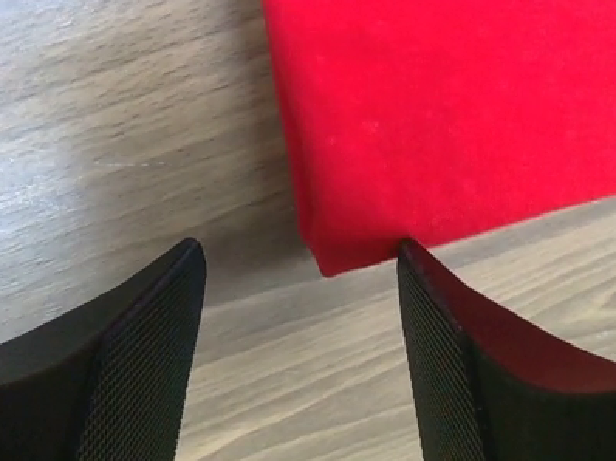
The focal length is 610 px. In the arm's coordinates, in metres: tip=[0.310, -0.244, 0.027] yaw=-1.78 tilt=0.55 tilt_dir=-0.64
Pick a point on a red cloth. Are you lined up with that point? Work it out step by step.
Red cloth: pixel (540, 6)
Going straight down, the gripper lands at: (287, 232)
Offset right in the picture ≈ 0.061 m
Offset up in the picture ≈ 0.057 m
Picture right, in the arm's axes = (cos(yaw), sin(yaw)) = (cos(-1.78), sin(-1.78)) = (-0.208, -0.978)
Picture up, in the arm's axes = (-sin(yaw), cos(yaw)) = (0.978, -0.208)
Move = offset right × picture right + offset up × picture up = 0.061 × (-0.208, -0.978) + 0.057 × (0.978, -0.208) = (0.043, -0.072) m
Target = tip + move = (0.310, -0.244) + (0.043, -0.072) = (0.353, -0.316) m
Distance to move = √(0.043² + (-0.072)²) = 0.084 m
Lined up (within 0.02 m)? 0.084 ≥ 0.02, so no
